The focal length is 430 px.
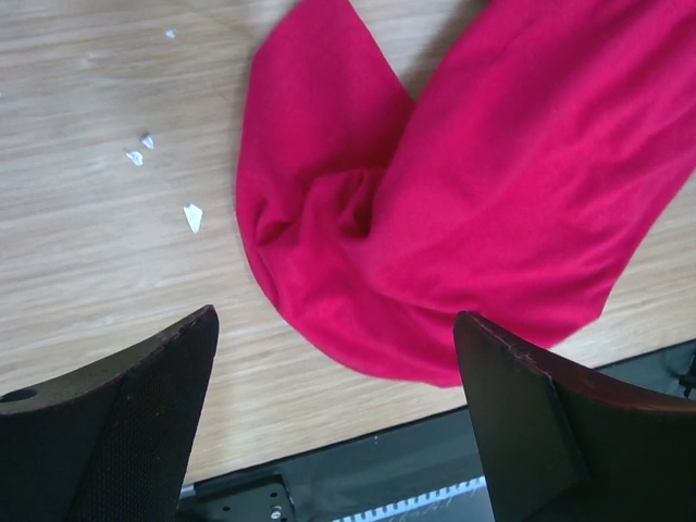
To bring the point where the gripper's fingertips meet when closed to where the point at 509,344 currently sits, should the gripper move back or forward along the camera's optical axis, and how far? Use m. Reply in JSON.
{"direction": "back", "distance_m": 0.043}

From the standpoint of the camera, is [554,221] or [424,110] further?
[554,221]

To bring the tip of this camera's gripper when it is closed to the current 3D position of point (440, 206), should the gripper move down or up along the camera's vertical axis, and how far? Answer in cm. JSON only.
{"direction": "up", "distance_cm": 4.8}

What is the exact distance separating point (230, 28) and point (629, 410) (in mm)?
210

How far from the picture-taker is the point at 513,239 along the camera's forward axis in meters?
0.288

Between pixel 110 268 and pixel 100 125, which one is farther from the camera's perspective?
pixel 110 268

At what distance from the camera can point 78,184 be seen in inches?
8.40

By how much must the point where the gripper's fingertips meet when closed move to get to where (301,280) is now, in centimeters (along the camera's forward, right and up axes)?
(9.1, -2.3, 0.9)

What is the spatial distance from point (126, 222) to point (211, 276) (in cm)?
5.5

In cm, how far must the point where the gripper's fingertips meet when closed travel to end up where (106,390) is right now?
8.3

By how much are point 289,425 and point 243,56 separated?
26.3 centimetres

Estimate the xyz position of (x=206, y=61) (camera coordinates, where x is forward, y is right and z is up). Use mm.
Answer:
(200, -67, 95)

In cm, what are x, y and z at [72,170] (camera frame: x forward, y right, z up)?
(21.0, -13.7, 4.6)

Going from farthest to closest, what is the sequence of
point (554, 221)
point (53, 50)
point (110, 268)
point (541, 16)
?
point (554, 221) > point (110, 268) > point (541, 16) > point (53, 50)

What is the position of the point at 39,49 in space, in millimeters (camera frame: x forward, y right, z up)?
(183, -134, 93)

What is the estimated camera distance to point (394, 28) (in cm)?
21.1

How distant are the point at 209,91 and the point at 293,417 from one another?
0.240 metres

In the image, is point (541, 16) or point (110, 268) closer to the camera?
point (541, 16)

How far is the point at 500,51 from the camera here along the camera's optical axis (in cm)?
21.1

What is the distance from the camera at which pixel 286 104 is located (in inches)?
8.14

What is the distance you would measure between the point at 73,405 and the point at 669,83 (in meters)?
0.308

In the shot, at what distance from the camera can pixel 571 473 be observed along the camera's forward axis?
0.075m

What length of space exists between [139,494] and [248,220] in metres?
0.156

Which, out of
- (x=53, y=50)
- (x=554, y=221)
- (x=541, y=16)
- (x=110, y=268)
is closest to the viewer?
(x=53, y=50)

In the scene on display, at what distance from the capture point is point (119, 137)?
20.7 cm

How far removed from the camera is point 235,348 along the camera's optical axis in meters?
0.286

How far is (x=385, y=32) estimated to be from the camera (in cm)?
21.1
